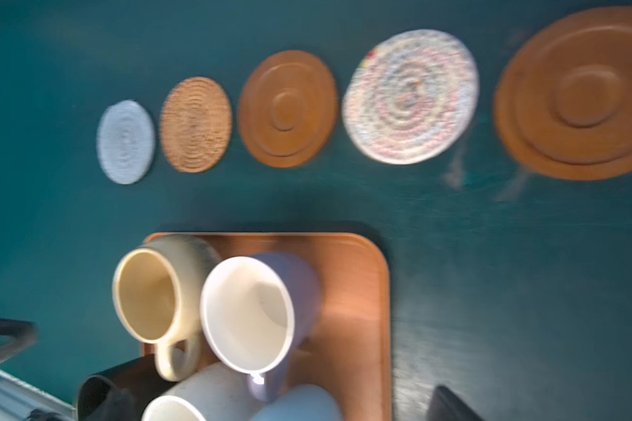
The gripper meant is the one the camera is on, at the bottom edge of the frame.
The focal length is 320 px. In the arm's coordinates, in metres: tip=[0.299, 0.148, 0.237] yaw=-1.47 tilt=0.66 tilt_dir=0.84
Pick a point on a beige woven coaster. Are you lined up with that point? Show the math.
Beige woven coaster: pixel (409, 96)
Where the gripper would land, going straight down: (383, 285)
Gap right in the picture ≈ 0.021 m
Gap up in the picture ≈ 0.153 m
Picture right, in the arm's axes = (cos(yaw), sin(yaw)) = (cos(-1.47), sin(-1.47)) = (0.101, -0.995)
Picture up, in the arm's axes = (-sin(yaw), cos(yaw)) = (0.995, 0.101)
Move = gap right × picture right + gap up × picture up = 0.021 × (0.101, -0.995) + 0.153 × (0.995, 0.101) = (0.154, -0.005) m
Target = tip + move = (0.299, 0.148) + (0.154, -0.005) = (0.453, 0.143) m
Distance to move = √(0.154² + (-0.005)²) = 0.154 m
Lined up (within 0.02 m)? 0.154 ≥ 0.02, so no
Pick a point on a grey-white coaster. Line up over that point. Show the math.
Grey-white coaster: pixel (125, 142)
Where the gripper would land, going straight down: (383, 285)
Gap right in the picture ≈ -0.337 m
Gap up in the picture ≈ 0.155 m
Picture right, in the arm's axes = (cos(yaw), sin(yaw)) = (cos(-1.47), sin(-1.47)) = (0.101, -0.995)
Picture up, in the arm's axes = (-sin(yaw), cos(yaw)) = (0.995, 0.101)
Move = gap right × picture right + gap up × picture up = -0.337 × (0.101, -0.995) + 0.155 × (0.995, 0.101) = (0.120, 0.351) m
Target = tip + move = (0.299, 0.148) + (0.120, 0.351) = (0.419, 0.499) m
Distance to move = √(0.120² + 0.351²) = 0.371 m
Lined up already (within 0.02 m)? 0.371 ≥ 0.02, so no
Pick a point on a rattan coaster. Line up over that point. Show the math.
Rattan coaster: pixel (195, 125)
Where the gripper would land, going straight down: (383, 285)
Gap right in the picture ≈ -0.215 m
Gap up in the picture ≈ 0.160 m
Picture right, in the arm's axes = (cos(yaw), sin(yaw)) = (cos(-1.47), sin(-1.47)) = (0.101, -0.995)
Picture up, in the arm's axes = (-sin(yaw), cos(yaw)) = (0.995, 0.101)
Move = gap right × picture right + gap up × picture up = -0.215 × (0.101, -0.995) + 0.160 × (0.995, 0.101) = (0.137, 0.230) m
Target = tip + move = (0.299, 0.148) + (0.137, 0.230) = (0.436, 0.378) m
Distance to move = √(0.137² + 0.230²) = 0.268 m
Lined up already (within 0.02 m)? 0.268 ≥ 0.02, so no
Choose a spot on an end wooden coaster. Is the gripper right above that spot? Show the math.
End wooden coaster: pixel (601, 92)
Where the gripper would land, going straight down: (383, 285)
Gap right in the picture ≈ 0.144 m
Gap up in the picture ≈ 0.135 m
Picture right, in the arm's axes = (cos(yaw), sin(yaw)) = (cos(-1.47), sin(-1.47)) = (0.101, -0.995)
Picture up, in the arm's axes = (-sin(yaw), cos(yaw)) = (0.995, 0.101)
Move = gap right × picture right + gap up × picture up = 0.144 × (0.101, -0.995) + 0.135 × (0.995, 0.101) = (0.149, -0.130) m
Target = tip + move = (0.299, 0.148) + (0.149, -0.130) = (0.448, 0.018) m
Distance to move = √(0.149² + (-0.130)²) = 0.198 m
Lined up (within 0.02 m)? 0.198 ≥ 0.02, so no
